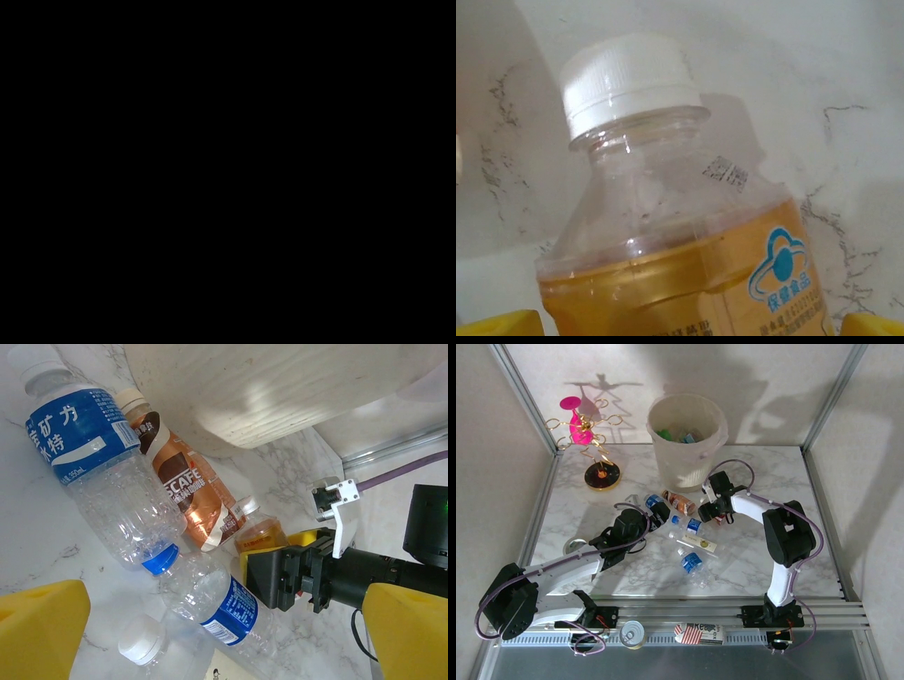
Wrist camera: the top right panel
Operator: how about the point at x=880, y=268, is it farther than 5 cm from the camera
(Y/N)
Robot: Y
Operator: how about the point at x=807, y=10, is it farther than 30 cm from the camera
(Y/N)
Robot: N
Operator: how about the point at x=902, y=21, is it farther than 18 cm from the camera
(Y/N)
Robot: N
